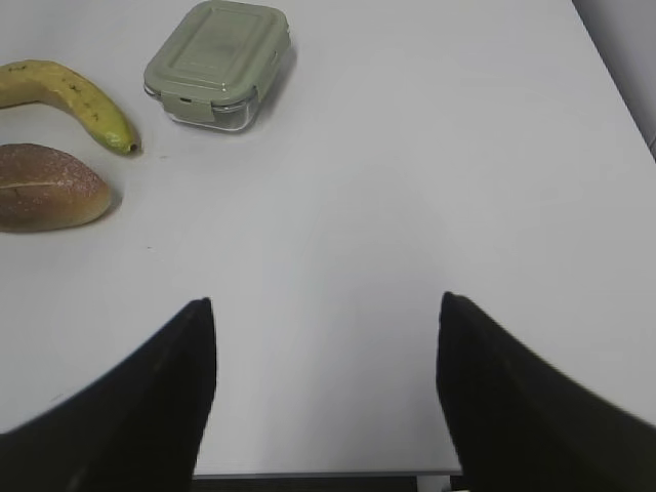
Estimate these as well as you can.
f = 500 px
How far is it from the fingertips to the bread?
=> Something like 33.6 centimetres.
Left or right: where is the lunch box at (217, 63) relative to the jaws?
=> Pretty sure it's left.
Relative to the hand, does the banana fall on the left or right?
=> For the banana, it's left.
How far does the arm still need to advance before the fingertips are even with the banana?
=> Close to 37.5 centimetres.
